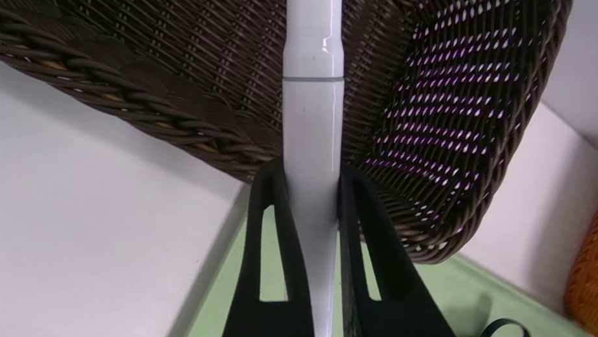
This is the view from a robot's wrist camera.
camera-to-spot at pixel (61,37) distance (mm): 159
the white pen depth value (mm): 117
